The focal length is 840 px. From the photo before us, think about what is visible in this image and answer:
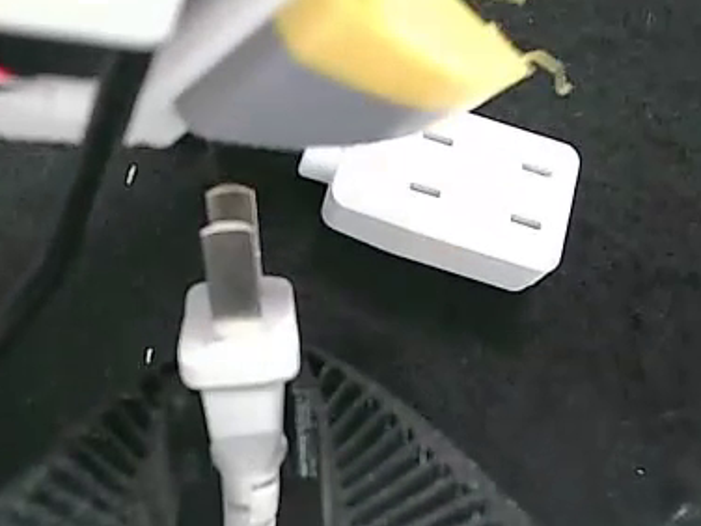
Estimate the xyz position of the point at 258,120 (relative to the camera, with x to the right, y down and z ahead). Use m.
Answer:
(-0.010, -0.016, 0.093)

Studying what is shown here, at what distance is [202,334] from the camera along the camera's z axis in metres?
0.12

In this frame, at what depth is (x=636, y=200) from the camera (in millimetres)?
200

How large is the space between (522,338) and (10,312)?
108mm

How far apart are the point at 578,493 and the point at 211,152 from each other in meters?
0.11

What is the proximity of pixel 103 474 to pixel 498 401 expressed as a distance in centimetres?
10.4

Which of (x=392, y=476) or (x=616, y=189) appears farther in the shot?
(x=616, y=189)

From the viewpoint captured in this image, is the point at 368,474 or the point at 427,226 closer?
the point at 368,474

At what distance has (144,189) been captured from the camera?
178 millimetres

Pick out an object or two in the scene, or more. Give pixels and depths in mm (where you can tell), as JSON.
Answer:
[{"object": "socket", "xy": [448, 198], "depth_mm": 170}, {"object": "white two-prong plug", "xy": [233, 338], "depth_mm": 116}, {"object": "dark cable", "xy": [2, 331]}]

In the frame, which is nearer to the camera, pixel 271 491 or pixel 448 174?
pixel 271 491

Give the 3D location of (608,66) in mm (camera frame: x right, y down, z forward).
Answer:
(62, -47, 207)

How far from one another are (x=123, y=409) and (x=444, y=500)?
0.04m

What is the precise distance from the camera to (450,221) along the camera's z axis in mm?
169

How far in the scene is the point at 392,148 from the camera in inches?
6.72

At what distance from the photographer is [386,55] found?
0.293ft

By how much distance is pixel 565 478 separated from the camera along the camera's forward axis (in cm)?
18.1

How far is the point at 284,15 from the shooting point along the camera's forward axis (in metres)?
0.08
